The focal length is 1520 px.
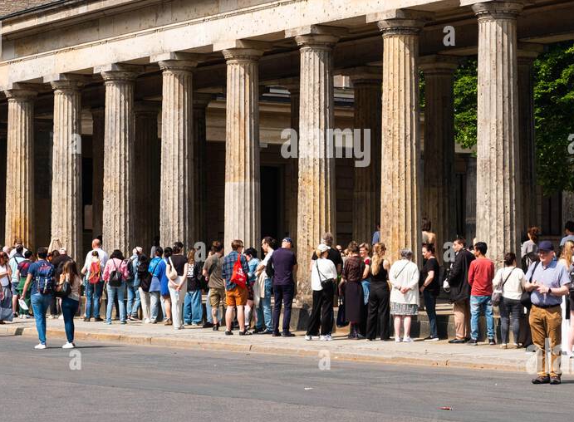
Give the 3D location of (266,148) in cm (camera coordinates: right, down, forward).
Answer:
(-82, -248, 6019)

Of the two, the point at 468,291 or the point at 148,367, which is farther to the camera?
the point at 468,291

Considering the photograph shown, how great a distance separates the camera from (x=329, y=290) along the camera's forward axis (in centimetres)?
2972

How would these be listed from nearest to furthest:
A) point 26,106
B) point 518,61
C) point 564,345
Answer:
point 564,345 → point 518,61 → point 26,106

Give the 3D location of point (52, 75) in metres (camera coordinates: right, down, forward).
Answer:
(-6.51, -3.78, 42.46)

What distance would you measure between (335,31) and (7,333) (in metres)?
9.77

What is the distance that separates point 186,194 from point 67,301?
11452 millimetres

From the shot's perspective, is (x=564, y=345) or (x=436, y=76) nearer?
(x=564, y=345)

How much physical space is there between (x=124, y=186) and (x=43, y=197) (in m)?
17.5

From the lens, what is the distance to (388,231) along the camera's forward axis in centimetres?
3216

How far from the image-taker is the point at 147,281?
3622cm

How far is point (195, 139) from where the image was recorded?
4671 centimetres

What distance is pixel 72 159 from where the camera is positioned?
42.1 metres

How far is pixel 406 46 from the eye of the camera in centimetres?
3156

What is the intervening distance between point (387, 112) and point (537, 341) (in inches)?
519

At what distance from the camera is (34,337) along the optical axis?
3204 centimetres

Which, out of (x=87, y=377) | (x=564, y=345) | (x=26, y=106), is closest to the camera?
(x=87, y=377)

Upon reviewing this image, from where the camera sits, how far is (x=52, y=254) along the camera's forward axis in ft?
121

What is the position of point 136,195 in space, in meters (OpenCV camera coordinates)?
(-4.54, -0.47, 46.13)

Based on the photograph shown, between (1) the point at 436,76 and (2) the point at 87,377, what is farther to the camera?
(1) the point at 436,76

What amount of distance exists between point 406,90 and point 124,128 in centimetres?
1089

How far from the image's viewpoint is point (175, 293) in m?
33.7

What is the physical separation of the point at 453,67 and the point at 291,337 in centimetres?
1049
